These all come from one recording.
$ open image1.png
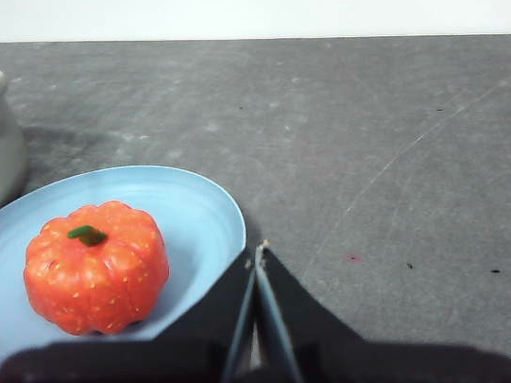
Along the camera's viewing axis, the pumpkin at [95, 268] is two hundred twenty-seven millimetres out.
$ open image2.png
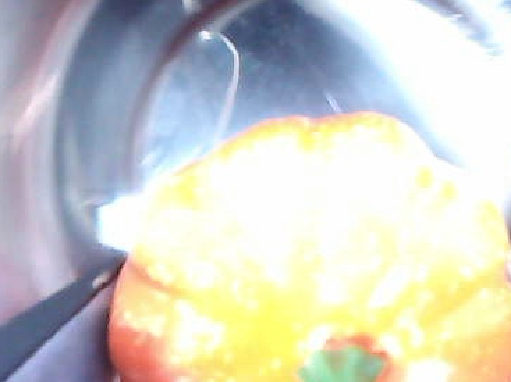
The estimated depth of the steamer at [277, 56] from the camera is two hundred ten millimetres.
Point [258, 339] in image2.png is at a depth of one hundred three millimetres.
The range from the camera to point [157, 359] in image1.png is fifty-five millimetres.
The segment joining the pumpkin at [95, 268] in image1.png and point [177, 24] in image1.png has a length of six hundred twenty-three millimetres.
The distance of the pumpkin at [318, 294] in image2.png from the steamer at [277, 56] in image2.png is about one hundred twenty-four millimetres.
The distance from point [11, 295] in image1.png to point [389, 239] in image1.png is two hundred sixty millimetres.
